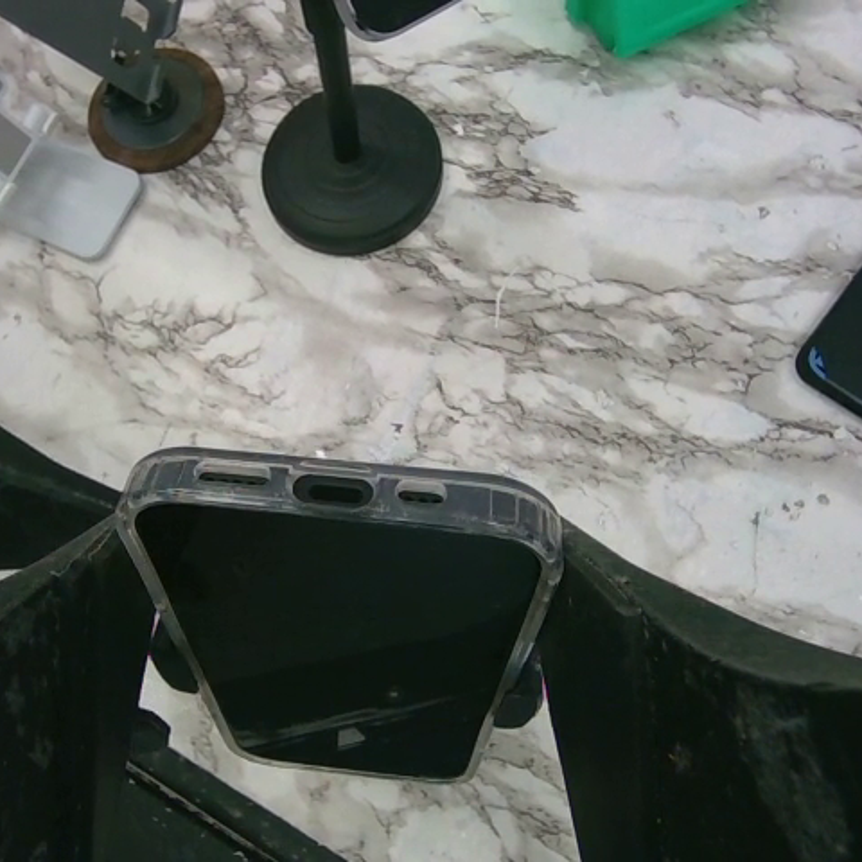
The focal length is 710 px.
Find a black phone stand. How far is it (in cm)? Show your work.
Location: (352, 162)
Edges: (287, 116), (440, 154)
Apparent span = √((440 - 287)² + (154 - 116)²) = 158 px
True span ≈ 9.9 cm
Distance = focal length × true span / apparent span = 710 × 9.9 / 158 = 44.5 cm
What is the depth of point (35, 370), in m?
0.437
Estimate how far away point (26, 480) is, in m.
0.158
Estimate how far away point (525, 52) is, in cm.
44.6
